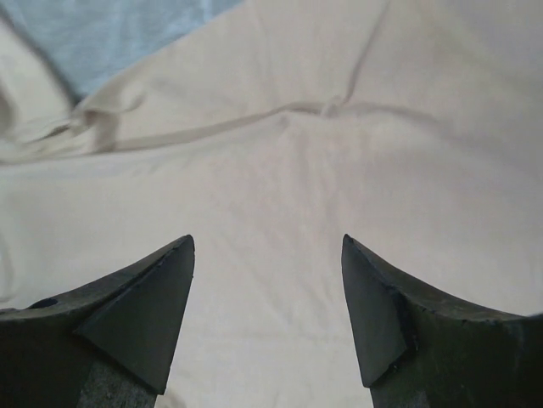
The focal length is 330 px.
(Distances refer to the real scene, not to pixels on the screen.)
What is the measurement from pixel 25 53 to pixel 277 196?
1.015 ft

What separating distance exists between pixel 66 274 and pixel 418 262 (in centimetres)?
41.6

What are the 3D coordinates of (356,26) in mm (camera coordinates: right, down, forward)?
(59, -133, 251)

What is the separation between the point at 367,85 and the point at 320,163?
7.3 cm

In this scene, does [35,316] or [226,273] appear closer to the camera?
[35,316]

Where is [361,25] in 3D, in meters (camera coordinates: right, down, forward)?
(0.062, -0.133, 0.250)

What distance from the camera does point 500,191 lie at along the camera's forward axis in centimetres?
25.1

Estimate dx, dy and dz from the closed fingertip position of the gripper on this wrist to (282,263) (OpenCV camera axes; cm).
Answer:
(0.9, 4.0, 17.5)

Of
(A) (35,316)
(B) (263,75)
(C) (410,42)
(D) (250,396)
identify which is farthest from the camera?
(D) (250,396)

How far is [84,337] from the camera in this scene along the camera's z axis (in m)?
0.066

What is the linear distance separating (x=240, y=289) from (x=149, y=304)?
0.255 meters

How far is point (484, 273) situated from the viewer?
0.887 ft

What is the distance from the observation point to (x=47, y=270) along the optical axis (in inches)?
16.93

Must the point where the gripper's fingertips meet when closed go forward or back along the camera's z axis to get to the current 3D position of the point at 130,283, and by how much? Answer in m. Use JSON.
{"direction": "back", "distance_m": 0.059}

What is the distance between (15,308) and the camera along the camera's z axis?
1.553 feet

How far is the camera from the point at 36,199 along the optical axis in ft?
1.319

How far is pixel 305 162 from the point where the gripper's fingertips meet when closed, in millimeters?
154

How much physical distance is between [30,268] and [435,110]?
51.2cm

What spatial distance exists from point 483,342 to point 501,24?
0.846 ft

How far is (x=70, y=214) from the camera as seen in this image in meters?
0.391

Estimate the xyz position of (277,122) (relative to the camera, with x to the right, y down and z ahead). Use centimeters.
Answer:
(-0.1, -6.9, 28.9)

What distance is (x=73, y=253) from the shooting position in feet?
1.337

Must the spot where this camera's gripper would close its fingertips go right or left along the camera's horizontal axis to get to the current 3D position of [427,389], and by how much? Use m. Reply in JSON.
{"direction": "right", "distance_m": 0.036}

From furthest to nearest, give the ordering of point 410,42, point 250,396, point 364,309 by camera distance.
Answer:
point 250,396 > point 410,42 > point 364,309

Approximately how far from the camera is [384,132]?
265mm

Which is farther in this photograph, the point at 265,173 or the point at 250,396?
the point at 250,396
